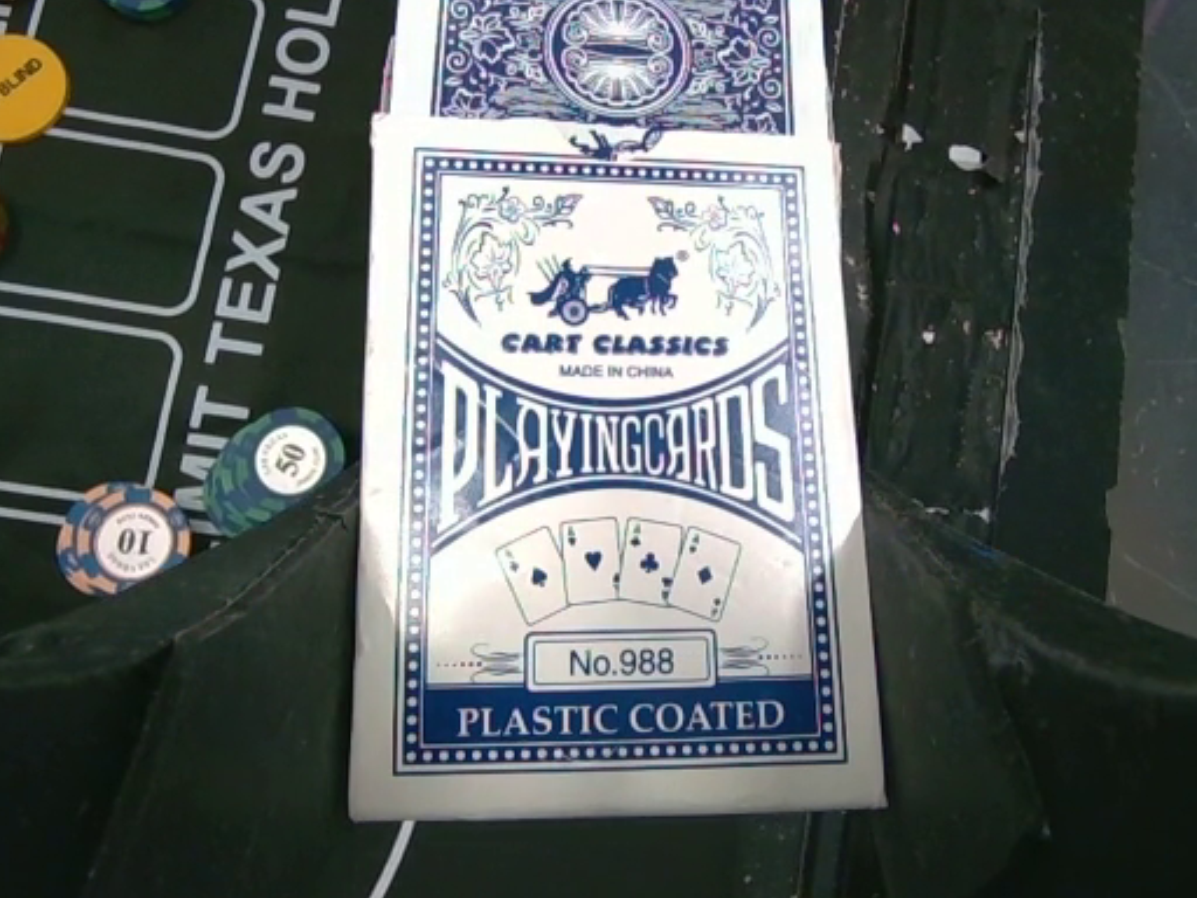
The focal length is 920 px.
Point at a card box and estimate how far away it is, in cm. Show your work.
Pixel: (611, 499)
Endpoints: (617, 162), (617, 812)
Size in pixels = 812 − 162 = 650 px
Physical size ≈ 8.1 cm
Distance = focal length × physical size ÷ size in pixels = 920 × 8.1 ÷ 650 = 11.5 cm
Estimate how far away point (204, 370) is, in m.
0.37
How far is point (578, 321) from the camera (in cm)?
11.9
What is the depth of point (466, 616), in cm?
8.3
